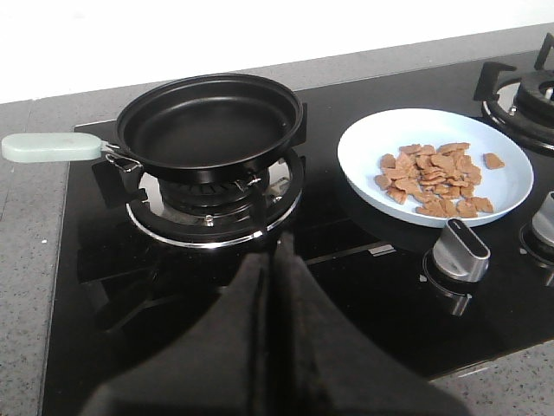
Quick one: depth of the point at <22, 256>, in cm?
37.8 centimeters
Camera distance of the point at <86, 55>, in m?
0.584 meters
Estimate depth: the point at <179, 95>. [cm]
43.1 centimeters
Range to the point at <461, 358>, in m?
0.293 meters
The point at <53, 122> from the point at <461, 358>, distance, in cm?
52.7 centimeters
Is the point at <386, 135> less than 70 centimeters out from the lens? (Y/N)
Y
